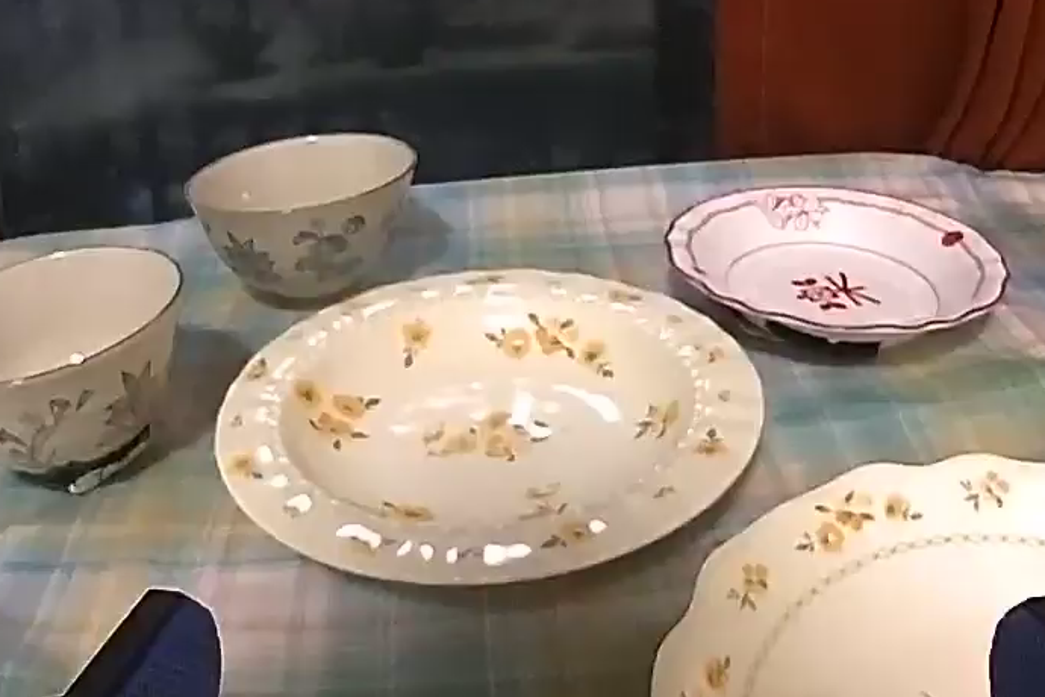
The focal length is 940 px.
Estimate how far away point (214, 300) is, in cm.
48.9
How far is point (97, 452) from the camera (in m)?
0.323
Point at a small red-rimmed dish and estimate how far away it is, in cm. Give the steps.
Position in the image: (839, 264)
Edge pixels: (666, 239), (1003, 289)
Apparent size = √((1003 − 666)² + (289 − 239)²) = 341 px
Physical size ≈ 17.1 cm
Distance = focal length × physical size / apparent size = 940 × 17.1 / 341 = 47.1 cm
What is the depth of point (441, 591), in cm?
29.8
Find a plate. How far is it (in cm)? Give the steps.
Position in the image: (453, 429)
Edge pixels: (216, 442), (762, 412)
Apparent size = √((762 − 216)² + (442 − 412)²) = 547 px
Physical size ≈ 19.8 cm
Distance = focal length × physical size / apparent size = 940 × 19.8 / 547 = 34.0 cm
